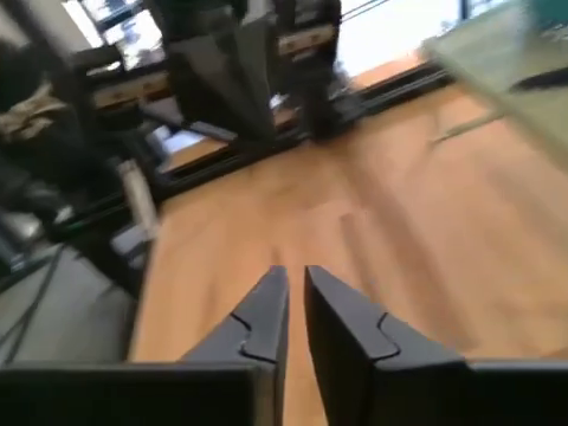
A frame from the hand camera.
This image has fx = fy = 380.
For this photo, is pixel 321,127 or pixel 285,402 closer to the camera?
pixel 285,402
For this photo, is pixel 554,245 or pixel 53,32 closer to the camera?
pixel 554,245
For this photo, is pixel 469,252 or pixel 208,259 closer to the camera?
pixel 469,252
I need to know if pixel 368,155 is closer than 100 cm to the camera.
yes
